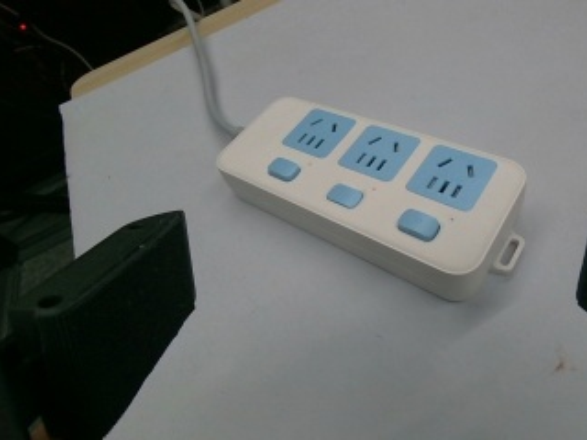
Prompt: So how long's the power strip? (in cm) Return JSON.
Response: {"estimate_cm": 17.3}

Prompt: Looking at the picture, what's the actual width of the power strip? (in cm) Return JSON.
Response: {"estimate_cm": 7.4}

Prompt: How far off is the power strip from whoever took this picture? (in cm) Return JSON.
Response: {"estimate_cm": 19.9}

